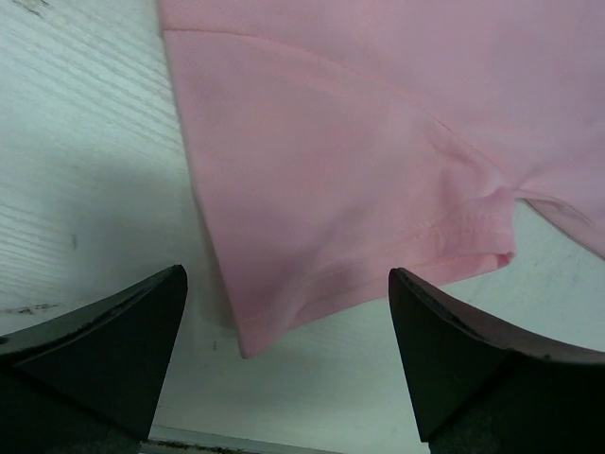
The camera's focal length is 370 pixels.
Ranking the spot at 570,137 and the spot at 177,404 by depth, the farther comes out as the spot at 570,137.
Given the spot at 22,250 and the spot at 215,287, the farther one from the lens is the spot at 215,287.
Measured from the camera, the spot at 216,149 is 6.1 in away.
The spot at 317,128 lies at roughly 6.7 in from the camera.
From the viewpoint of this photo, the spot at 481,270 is 8.3 in away.
